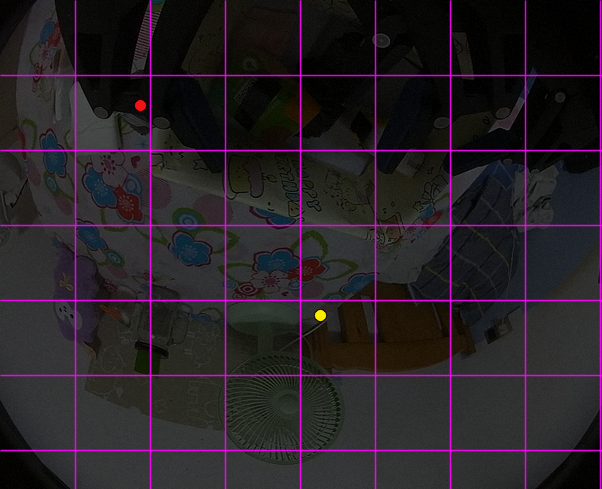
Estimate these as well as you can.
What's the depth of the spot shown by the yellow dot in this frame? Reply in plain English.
The depth at the spot shown by the yellow dot is 51.4 centimeters.
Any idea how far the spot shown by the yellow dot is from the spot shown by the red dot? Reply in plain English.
Going straight from the spot shown by the yellow dot to the spot shown by the red dot covers 52.5 centimeters.
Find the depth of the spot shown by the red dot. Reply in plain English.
The camera sees the spot shown by the red dot at a depth of 5.7 centimeters.
